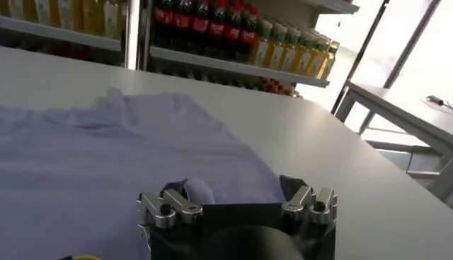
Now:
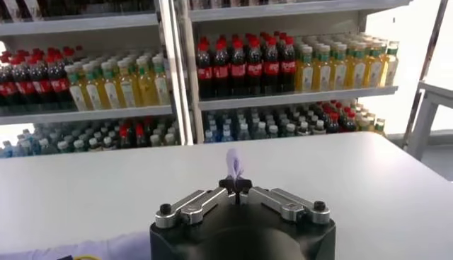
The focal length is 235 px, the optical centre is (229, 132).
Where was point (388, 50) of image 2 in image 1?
[330, 48]
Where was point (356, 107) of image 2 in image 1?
[293, 94]
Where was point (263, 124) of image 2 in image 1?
hidden
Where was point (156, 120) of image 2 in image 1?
[94, 56]
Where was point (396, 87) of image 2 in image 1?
[328, 83]
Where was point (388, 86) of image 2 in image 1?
[322, 79]
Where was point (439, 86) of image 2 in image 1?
[360, 86]
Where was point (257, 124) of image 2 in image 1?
hidden
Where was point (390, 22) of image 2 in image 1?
[336, 25]
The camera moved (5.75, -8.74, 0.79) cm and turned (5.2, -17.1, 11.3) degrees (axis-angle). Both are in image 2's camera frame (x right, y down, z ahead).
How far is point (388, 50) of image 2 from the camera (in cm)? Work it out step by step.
Same point in image 1: (330, 48)
Lens distortion: small
Without the rotation = (330, 48) rotated by (-5.2, 17.1, -11.3) degrees = (401, 30)
Parallax in y = 30 - 50 = -20 px
Pixels from centre = 30 - 132 = -102 px
Depth = (focal length * move down - pixels from centre * move ahead) / parallax = (235 * (-8.74) - (-102) * 0.79) / (-20) = (-2053.9 - (-80.58)) / (-20) = -1973.32 / (-20) = 98.7 cm
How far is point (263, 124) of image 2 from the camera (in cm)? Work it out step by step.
Same point in image 1: hidden, so can't triangulate
Estimated depth ≈ 106.3 cm
